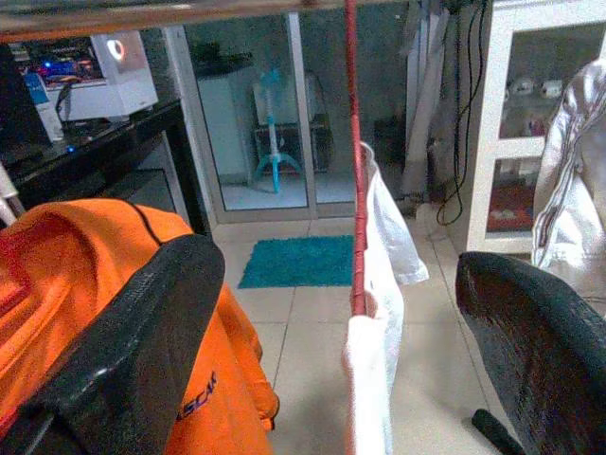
Of the spot at [37, 229] and the spot at [101, 118], the camera is closer to the spot at [37, 229].
Looking at the spot at [568, 193] and the spot at [452, 423], what sits nearer the lens is the spot at [568, 193].
The distance between the camera and the spot at [140, 123] comes out to 101.8 cm.
